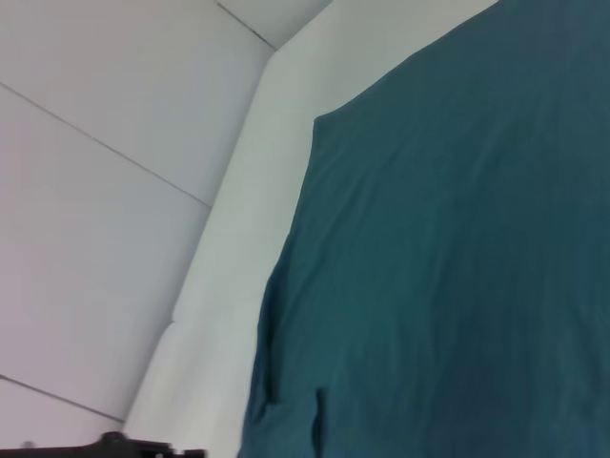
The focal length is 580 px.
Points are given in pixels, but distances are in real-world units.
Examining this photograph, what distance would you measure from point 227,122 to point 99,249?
35.4 cm

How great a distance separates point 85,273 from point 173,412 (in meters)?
0.29

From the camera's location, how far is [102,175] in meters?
0.95

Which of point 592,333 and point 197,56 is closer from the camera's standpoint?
point 592,333

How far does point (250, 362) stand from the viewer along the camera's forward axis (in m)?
0.65

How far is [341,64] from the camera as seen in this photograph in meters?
0.87

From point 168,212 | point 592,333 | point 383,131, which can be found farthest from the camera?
point 168,212

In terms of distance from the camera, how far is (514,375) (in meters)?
0.36

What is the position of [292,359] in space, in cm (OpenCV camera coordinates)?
(-1.9, 12.8, 57.6)

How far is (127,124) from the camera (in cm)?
99.4

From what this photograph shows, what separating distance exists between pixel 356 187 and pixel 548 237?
27.7 cm

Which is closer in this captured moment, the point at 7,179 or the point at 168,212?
the point at 7,179

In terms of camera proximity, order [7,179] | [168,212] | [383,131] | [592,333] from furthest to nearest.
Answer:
[168,212]
[7,179]
[383,131]
[592,333]

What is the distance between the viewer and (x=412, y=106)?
0.64 meters

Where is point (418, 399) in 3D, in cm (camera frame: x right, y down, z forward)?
(7.8, 12.1, 41.8)

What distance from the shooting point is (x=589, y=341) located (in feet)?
1.10

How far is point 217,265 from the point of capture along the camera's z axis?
2.858 feet

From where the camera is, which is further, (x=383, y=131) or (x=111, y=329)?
(x=111, y=329)

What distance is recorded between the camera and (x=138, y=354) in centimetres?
90.8

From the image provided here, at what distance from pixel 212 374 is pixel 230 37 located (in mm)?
714

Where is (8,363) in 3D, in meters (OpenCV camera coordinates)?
(-0.418, 0.182, 0.805)

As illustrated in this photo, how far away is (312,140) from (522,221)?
1.417 feet

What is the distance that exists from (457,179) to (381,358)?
6.65 inches
